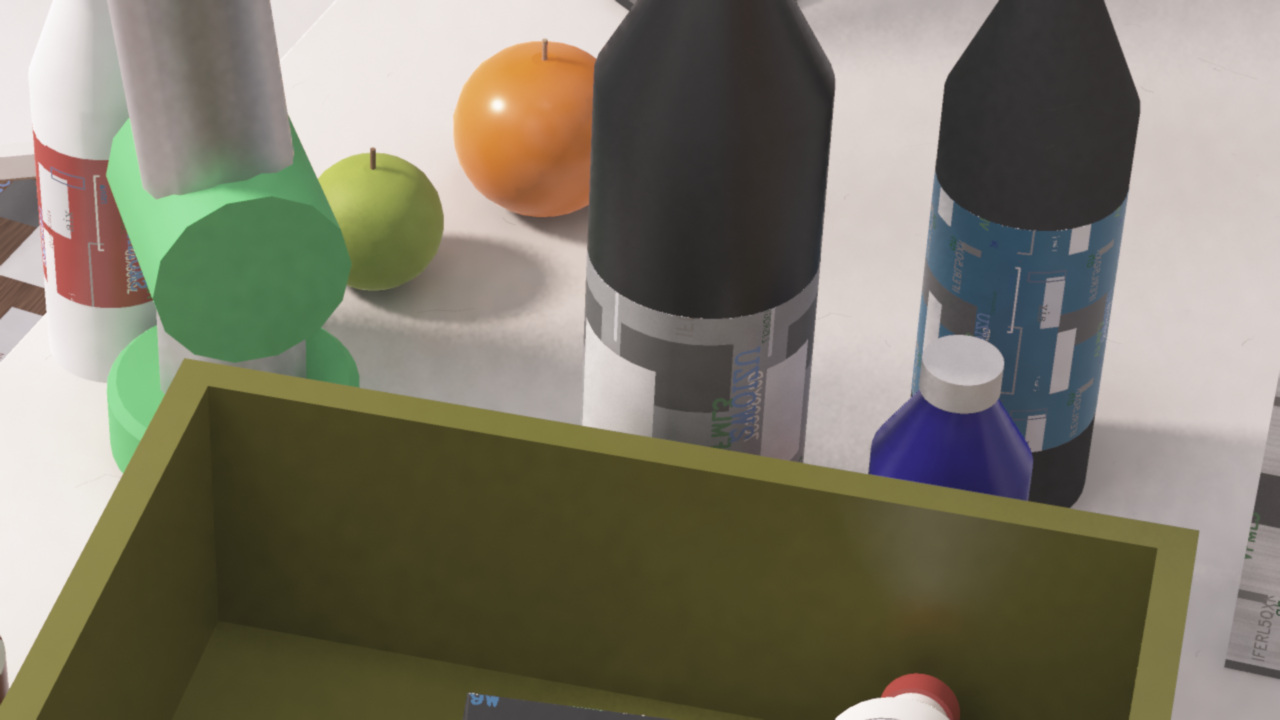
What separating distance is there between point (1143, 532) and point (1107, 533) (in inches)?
0.51

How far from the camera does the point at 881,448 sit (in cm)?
134.2

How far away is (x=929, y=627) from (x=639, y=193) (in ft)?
0.636

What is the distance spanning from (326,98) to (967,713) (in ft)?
1.679

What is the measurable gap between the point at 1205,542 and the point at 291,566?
37.5 cm

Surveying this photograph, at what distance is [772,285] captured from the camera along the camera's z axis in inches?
52.08

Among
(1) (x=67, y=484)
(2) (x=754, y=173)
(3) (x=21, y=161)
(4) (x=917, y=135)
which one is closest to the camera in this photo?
(2) (x=754, y=173)

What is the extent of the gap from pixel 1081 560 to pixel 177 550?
331 millimetres

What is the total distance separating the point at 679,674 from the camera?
54.05 inches

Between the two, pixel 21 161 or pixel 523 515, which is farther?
pixel 21 161

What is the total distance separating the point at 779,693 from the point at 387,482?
0.169 m

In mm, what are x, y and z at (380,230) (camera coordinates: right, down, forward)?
(-111, -56, 1550)

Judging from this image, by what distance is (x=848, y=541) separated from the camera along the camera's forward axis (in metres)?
1.315

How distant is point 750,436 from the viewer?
1364 mm

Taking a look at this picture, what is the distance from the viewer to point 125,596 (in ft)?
4.184

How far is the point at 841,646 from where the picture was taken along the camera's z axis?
4.417 ft

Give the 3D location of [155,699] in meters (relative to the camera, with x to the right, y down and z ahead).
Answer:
(-0.179, 0.126, 1.337)

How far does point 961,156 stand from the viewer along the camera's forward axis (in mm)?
1383

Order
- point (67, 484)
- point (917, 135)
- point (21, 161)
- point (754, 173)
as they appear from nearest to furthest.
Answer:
point (754, 173) → point (67, 484) → point (917, 135) → point (21, 161)

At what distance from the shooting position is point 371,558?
137.2cm

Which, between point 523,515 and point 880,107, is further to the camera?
point 880,107

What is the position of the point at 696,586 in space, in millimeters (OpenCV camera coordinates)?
(21, 84, 1344)
